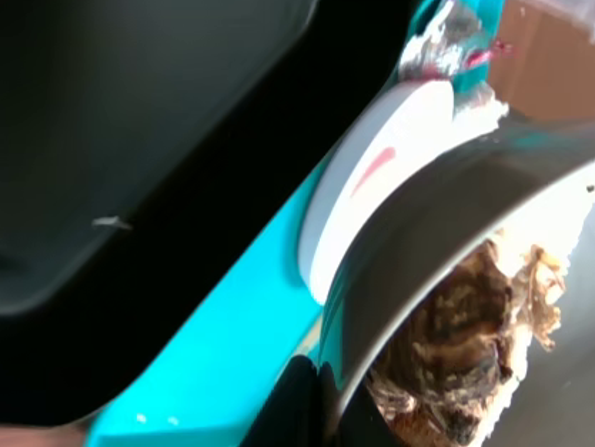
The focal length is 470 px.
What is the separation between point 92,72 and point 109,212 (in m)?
0.052

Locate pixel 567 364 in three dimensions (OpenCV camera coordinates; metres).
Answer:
(0.069, 0.036, 0.115)

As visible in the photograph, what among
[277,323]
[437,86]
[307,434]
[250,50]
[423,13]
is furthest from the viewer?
[277,323]

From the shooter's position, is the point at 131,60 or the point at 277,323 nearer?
the point at 131,60

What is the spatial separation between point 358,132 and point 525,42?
0.474m

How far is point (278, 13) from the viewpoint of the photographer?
7.05 inches

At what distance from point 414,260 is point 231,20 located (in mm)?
126

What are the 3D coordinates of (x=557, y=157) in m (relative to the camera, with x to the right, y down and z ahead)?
(0.039, -0.010, 0.067)

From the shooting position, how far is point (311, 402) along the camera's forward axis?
2.94 inches

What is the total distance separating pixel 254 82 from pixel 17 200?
96mm

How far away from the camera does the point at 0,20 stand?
10.7cm

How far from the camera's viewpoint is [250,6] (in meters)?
0.165

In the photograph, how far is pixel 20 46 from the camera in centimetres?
11.4

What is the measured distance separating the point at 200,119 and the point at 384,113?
13.0 centimetres

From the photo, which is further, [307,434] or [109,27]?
[109,27]

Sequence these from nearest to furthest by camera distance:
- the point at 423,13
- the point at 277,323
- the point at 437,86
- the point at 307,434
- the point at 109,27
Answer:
the point at 307,434
the point at 109,27
the point at 423,13
the point at 437,86
the point at 277,323

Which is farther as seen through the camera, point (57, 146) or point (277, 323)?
point (277, 323)

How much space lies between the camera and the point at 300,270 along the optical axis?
0.312 meters

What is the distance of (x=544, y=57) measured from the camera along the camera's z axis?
25.86 inches

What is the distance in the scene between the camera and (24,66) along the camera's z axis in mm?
117

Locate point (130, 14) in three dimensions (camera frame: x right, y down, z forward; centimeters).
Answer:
(-4.7, -5.9, 13.1)

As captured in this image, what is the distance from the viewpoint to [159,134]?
0.164 meters

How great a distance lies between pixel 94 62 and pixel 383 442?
0.122 m
